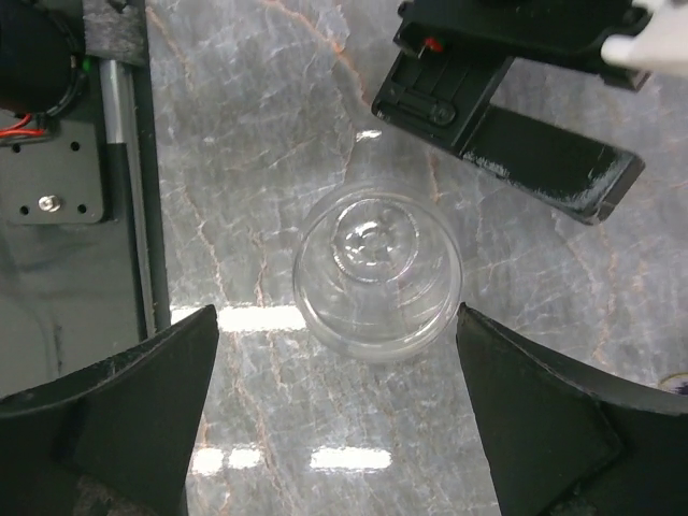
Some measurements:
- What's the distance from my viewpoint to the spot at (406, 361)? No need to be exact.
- 29 cm.
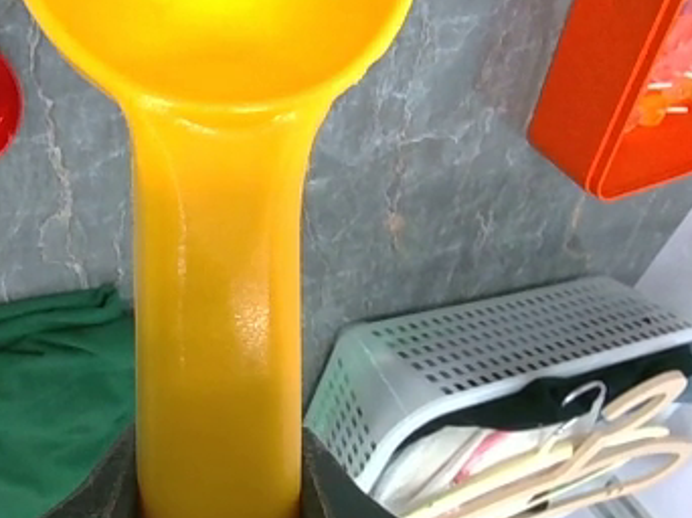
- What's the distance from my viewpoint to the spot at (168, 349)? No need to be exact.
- 10 cm.
